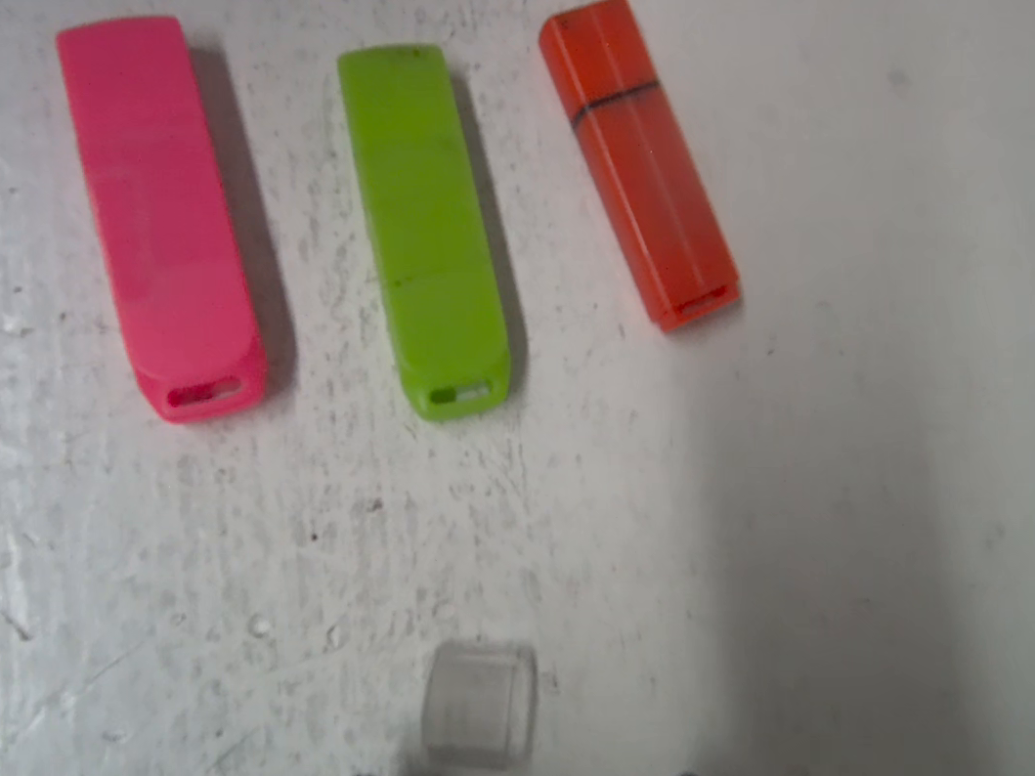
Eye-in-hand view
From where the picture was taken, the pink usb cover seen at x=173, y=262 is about 3.8 inches away.
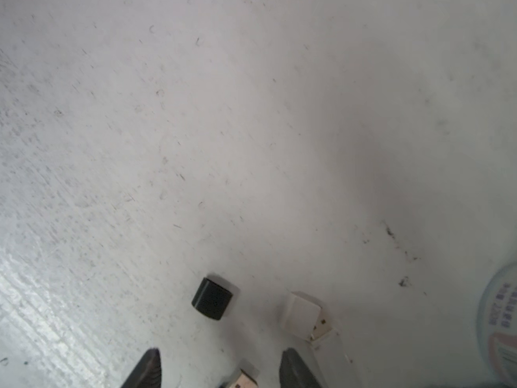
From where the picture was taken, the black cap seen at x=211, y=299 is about 5.2 inches away.
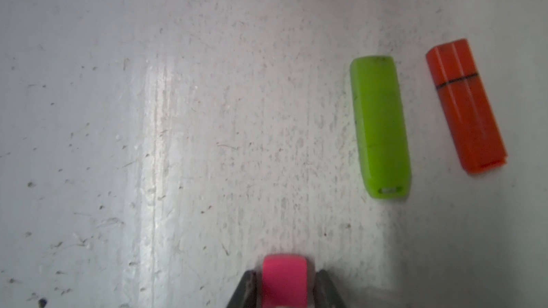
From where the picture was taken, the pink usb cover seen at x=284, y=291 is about 3.6 inches away.
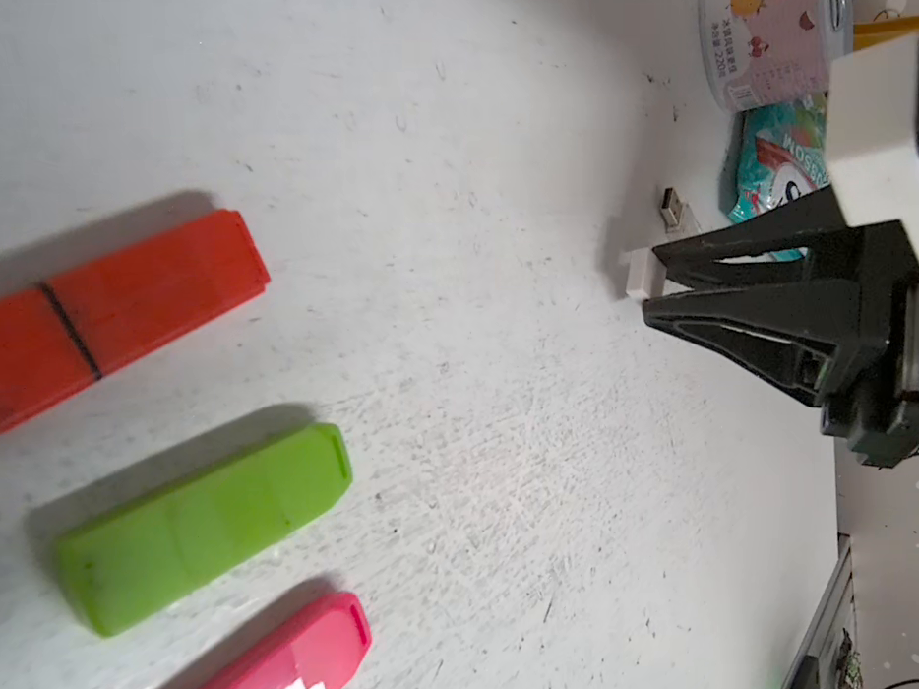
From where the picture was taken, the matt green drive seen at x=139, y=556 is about 4.6 inches away.
